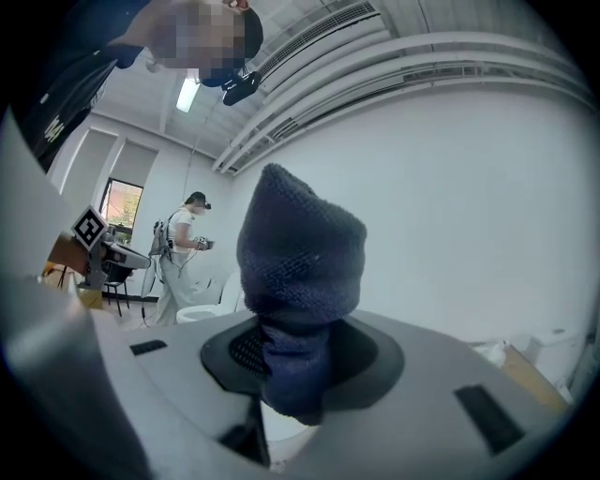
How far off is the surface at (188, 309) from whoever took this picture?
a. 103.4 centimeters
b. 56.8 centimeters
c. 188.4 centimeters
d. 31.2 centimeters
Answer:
a.
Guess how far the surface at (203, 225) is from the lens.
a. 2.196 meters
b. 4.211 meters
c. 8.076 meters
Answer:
a.
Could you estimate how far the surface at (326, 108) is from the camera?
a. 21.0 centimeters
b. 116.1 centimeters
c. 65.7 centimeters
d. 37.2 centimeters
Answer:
b.
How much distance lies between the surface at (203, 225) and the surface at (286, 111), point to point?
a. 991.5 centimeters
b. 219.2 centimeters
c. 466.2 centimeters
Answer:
b.
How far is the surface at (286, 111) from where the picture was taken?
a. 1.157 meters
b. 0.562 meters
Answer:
a.
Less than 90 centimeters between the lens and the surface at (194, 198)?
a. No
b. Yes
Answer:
a.
